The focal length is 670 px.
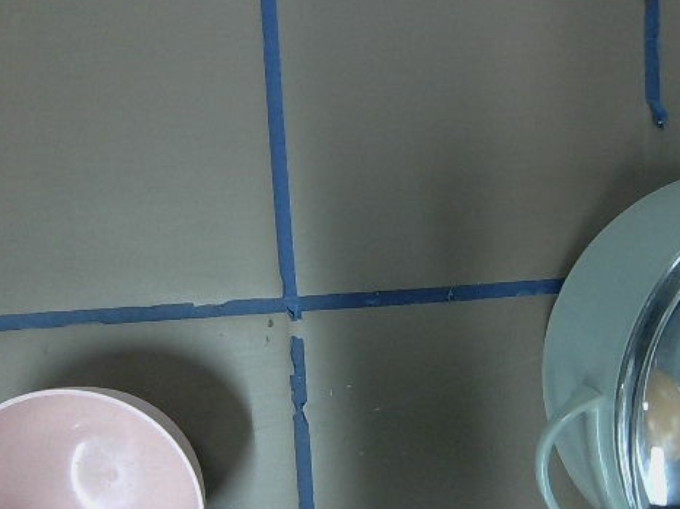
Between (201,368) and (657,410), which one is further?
(201,368)

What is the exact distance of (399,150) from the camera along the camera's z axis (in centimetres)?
43.6

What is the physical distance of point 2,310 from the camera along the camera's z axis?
44.6cm

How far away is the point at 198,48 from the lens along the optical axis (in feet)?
1.426

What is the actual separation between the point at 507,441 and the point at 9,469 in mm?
316

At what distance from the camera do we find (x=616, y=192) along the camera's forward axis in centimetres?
43.4

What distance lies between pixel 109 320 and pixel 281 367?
11.4 cm

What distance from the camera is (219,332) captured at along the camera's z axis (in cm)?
44.4

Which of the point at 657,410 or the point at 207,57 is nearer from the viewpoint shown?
the point at 657,410

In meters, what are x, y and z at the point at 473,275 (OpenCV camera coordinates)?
(0.088, 0.014, 0.439)

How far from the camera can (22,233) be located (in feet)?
1.453

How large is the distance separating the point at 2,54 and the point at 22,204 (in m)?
0.093

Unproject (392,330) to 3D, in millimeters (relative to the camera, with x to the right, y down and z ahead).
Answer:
(35, 50, 442)

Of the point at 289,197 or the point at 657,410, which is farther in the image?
the point at 289,197

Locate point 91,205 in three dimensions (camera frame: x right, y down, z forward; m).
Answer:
(-0.158, -0.031, 0.441)

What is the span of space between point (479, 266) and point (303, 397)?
0.145 m

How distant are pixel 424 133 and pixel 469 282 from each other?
0.102m

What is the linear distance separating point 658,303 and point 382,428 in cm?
20.6

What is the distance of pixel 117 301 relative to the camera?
0.444 metres

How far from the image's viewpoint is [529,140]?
43.3 cm

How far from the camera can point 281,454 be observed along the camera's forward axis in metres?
0.447
